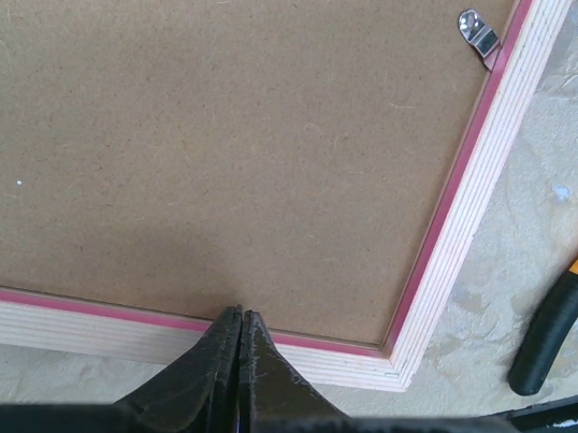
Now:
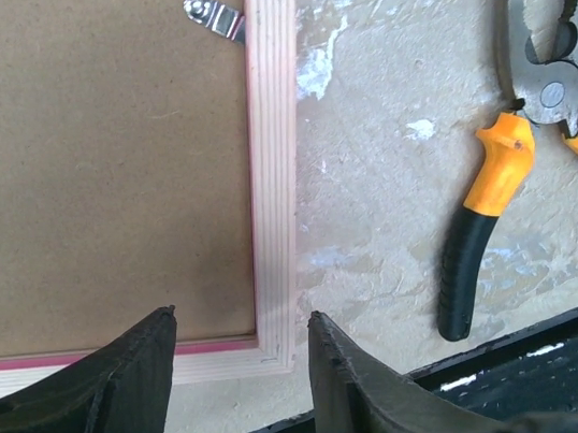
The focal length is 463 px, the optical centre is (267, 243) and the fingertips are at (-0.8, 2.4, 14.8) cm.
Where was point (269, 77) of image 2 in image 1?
[506, 106]
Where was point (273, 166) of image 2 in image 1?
[476, 185]
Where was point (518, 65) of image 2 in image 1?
out of view
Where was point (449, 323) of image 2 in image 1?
[526, 376]
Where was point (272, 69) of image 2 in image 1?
[512, 100]
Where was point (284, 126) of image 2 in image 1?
[499, 153]
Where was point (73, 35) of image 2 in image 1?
[362, 3]
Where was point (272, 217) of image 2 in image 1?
[455, 234]
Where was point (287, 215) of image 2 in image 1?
[467, 236]
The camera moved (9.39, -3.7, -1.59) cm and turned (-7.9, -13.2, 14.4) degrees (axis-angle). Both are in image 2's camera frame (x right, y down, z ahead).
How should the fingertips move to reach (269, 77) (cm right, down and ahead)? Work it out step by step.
Match in image 1: (506, 106)
Lens distortion: small
Corrected for the turn = (506, 106) rotated by (7.9, 13.2, -14.4) degrees = (621, -81)
Shift in x = 621 - 269 = 352 px
Pixels from centre = 621 - 267 = 354 px
Depth = (focal length · move right - pixels from centre · move ahead) / shift = (463 · 9.39 - 354 · (-1.59)) / 352 = (4347.57 - (-562.86)) / 352 = 4910.43 / 352 = 14.0 cm
Right of the camera = (x - centre x) · depth / focal length = (269 - 267) · 14.0 / 463 = 0.1 cm
Down from the camera = (y - centre y) · depth / focal length = (77 - 243) · 14.0 / 463 = -5.0 cm
From the fingertips = (right, down, depth) - fingertips = (0.1, -5.0, 14.0) - (-0.8, 2.4, 14.8) = (0.9, -7.4, -0.8) cm
If I closed now, would that point be between the fingertips? no
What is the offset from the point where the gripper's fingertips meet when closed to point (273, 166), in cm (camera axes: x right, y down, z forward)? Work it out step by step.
Match in image 1: (476, 185)
Lens distortion: small
Corrected for the turn = (476, 185) rotated by (7.9, 13.2, -14.4) degrees = (598, 30)
Shift in x = 598 - 273 = 325 px
Pixels from centre = 598 - 267 = 331 px
Depth = (focal length · move right - pixels from centre · move ahead) / shift = (463 · 9.39 - 331 · (-1.59)) / 325 = (4347.57 - (-526.29)) / 325 = 4873.86 / 325 = 15.0 cm
Right of the camera = (x - centre x) · depth / focal length = (273 - 267) · 15.0 / 463 = 0.2 cm
Down from the camera = (y - centre y) · depth / focal length = (166 - 243) · 15.0 / 463 = -2.5 cm
From the fingertips = (right, down, depth) - fingertips = (0.2, -2.5, 15.0) - (-0.8, 2.4, 14.8) = (1.0, -4.9, 0.2) cm
If I closed now, would that point be between the fingertips? no
